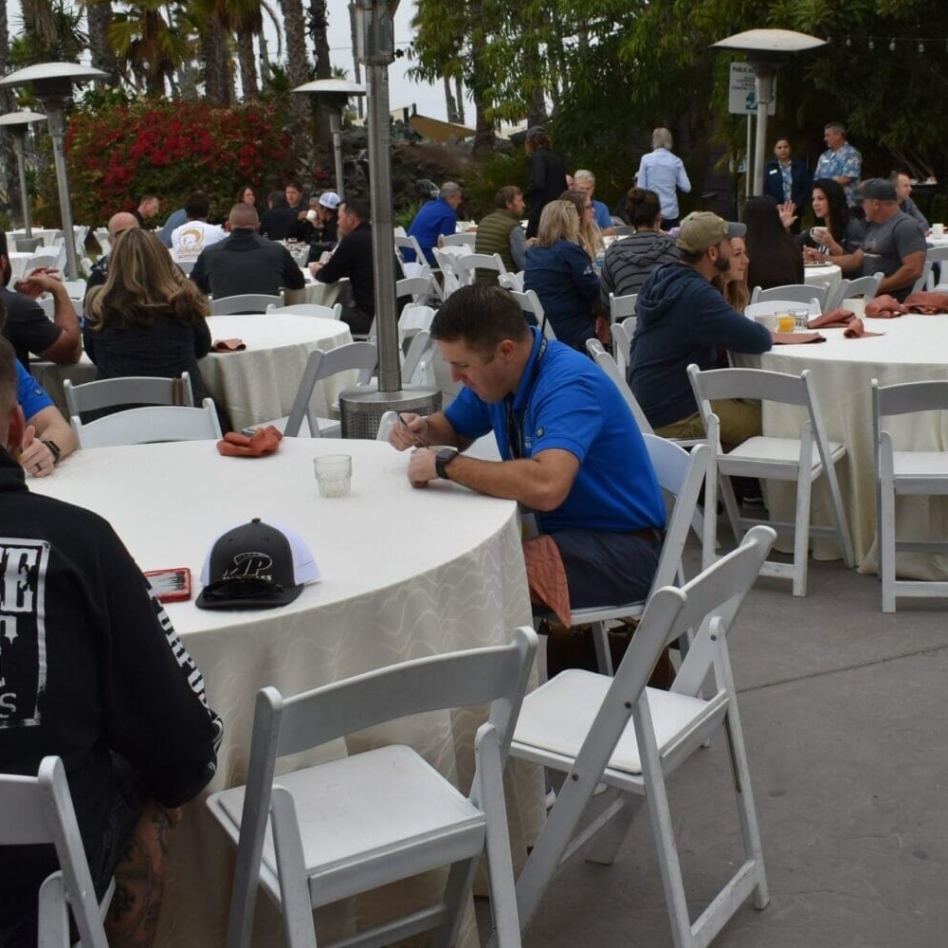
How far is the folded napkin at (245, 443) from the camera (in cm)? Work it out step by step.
Edge pixels: (217, 449), (282, 438)
Real size ~ 18.3 cm
Apparent size = sqrt((282 - 217)**2 + (449 - 438)**2) = 66 px
Focal length ~ 1550 px
Depth = focal length * real size / apparent size = 1550 * 18.3 / 66 = 429.8 cm
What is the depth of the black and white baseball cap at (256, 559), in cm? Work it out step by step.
Edge pixels: (204, 566), (317, 567)
Real size ~ 21.1 cm
Apparent size = sqrt((317 - 204)**2 + (567 - 566)**2) = 113 px
Depth = focal length * real size / apparent size = 1550 * 21.1 / 113 = 289.4 cm
